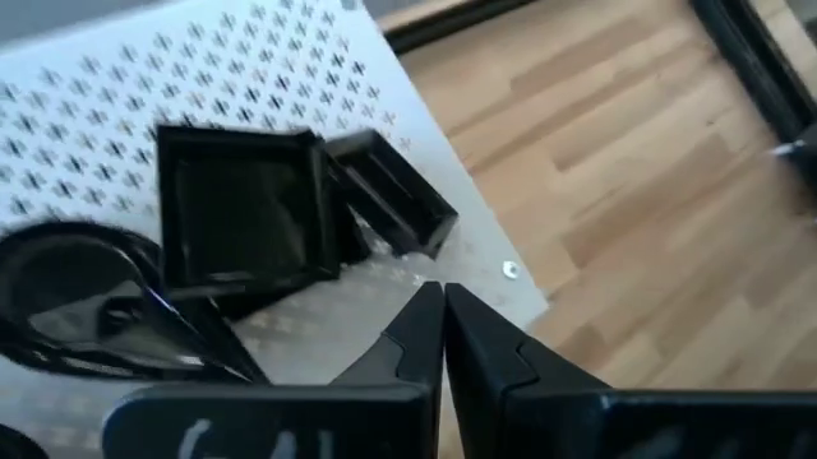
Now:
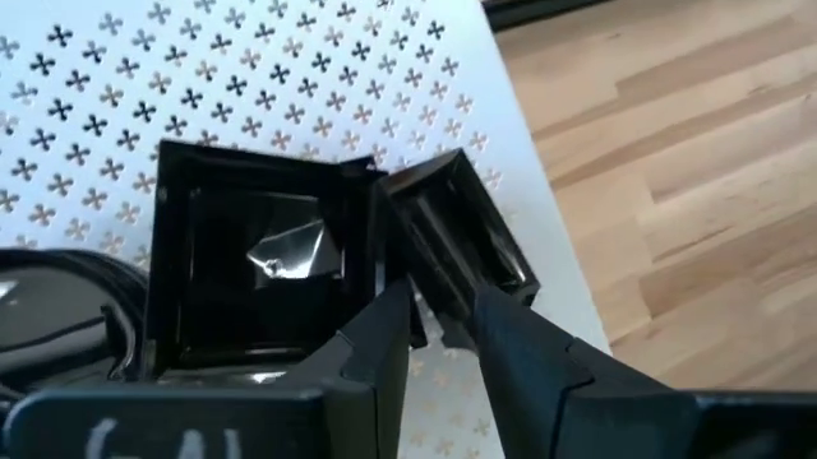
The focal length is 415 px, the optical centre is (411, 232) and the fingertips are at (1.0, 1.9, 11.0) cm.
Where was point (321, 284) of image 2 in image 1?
[296, 222]
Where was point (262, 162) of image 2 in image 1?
[234, 138]
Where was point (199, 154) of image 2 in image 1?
[188, 136]
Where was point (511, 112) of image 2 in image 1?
[413, 96]
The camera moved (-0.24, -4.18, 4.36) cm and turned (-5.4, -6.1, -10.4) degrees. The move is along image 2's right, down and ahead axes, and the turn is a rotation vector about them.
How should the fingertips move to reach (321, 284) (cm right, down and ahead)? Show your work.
In image 1: (296, 222)
Lens distortion: small
With the camera's turn undone = (296, 222) rotated by (5.4, 6.1, 10.4) degrees = (349, 167)
Disparity in y = 167 - 284 = -117 px
Pixels from centre = 167 - 232 = -65 px
Depth = (focal length * move down - pixels from centre * move ahead) / disparity = (415 * (-4.18) - (-65) * 4.36) / (-117) = (-1734.7 - (-283.4)) / (-117) = -1451.3 / (-117) = 12.4 cm
Right of the camera = (x - centre x) * depth / focal length = (321 - 411) * 12.4 / 415 = -2.7 cm
Down from the camera = (y - centre y) * depth / focal length = (284 - 232) * 12.4 / 415 = 1.6 cm
From the fingertips = (right, down, depth) - fingertips = (-2.7, 1.6, 12.4) - (1.0, 1.9, 11.0) = (-3.7, -0.3, 1.4) cm
Between the fingers? maybe
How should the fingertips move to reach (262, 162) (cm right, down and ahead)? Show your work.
In image 1: (234, 138)
Lens distortion: small
With the camera's turn undone = (234, 138) rotated by (5.4, 6.1, 10.4) degrees = (303, 74)
Disparity in y = 74 - 162 = -88 px
Pixels from centre = 74 - 232 = -158 px
Depth = (focal length * move down - pixels from centre * move ahead) / disparity = (415 * (-4.18) - (-158) * 4.36) / (-88) = (-1734.7 - (-688.88)) / (-88) = -1045.82 / (-88) = 11.9 cm
Right of the camera = (x - centre x) * depth / focal length = (262 - 411) * 11.9 / 415 = -4.3 cm
Down from the camera = (y - centre y) * depth / focal length = (162 - 232) * 11.9 / 415 = -2.0 cm
From the fingertips = (right, down, depth) - fingertips = (-4.3, -2.0, 11.9) - (1.0, 1.9, 11.0) = (-5.3, -3.9, 0.9) cm
Between the fingers? no
